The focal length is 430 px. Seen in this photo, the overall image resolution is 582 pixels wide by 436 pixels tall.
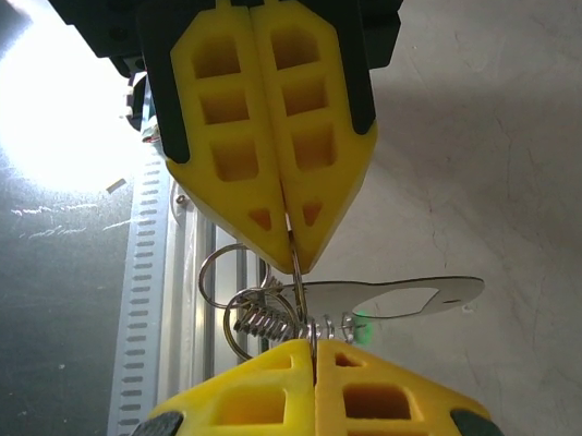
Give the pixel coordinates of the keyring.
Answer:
(256, 318)

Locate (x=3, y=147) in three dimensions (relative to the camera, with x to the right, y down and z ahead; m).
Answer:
(-0.325, -0.080, 0.492)

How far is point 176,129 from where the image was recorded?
0.098 meters

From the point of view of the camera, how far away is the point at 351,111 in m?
0.099

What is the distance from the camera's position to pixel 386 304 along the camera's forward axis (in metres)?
0.354

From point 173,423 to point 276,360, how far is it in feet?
0.080

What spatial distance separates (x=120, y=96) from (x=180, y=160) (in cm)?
44.5

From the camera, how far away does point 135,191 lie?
0.440m

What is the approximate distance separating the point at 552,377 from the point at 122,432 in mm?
340

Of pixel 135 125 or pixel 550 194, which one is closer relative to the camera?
pixel 550 194

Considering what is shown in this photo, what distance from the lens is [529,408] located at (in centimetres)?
30.9

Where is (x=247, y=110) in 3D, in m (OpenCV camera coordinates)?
(-0.010, -0.025, 0.098)

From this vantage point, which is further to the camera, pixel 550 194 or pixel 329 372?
pixel 550 194

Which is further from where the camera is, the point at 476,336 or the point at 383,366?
the point at 476,336

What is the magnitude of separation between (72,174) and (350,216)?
29.9 cm

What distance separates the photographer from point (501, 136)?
387 mm

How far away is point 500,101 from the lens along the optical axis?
0.400 metres

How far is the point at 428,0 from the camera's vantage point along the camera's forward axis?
0.460 meters
